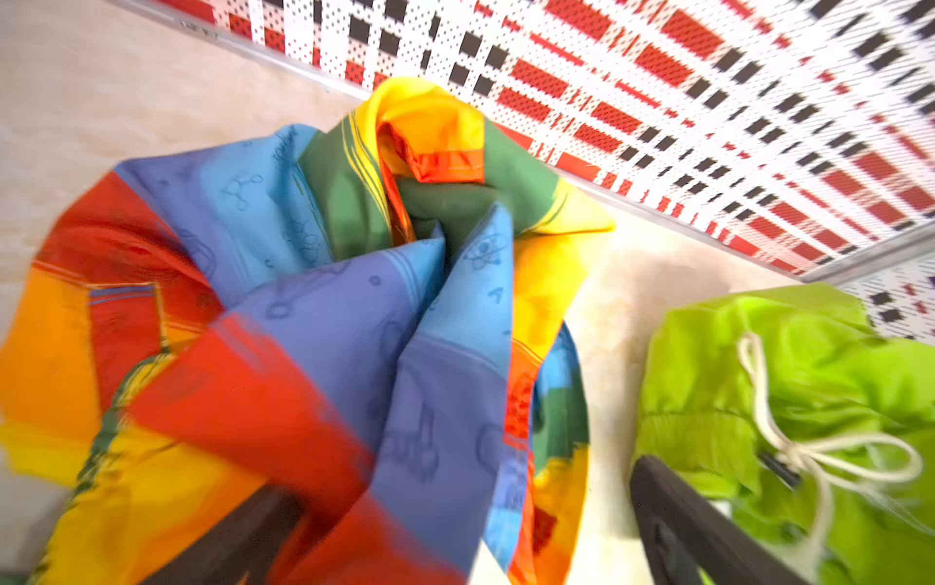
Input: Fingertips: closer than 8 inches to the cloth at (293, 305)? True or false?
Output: true
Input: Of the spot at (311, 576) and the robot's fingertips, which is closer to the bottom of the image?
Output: the spot at (311, 576)
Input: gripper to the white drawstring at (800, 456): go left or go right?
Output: right
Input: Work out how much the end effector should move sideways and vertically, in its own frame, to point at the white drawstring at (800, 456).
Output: 8 inches right and 4 inches down
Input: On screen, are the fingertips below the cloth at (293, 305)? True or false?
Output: true
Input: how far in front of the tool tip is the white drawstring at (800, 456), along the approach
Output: around 3 inches
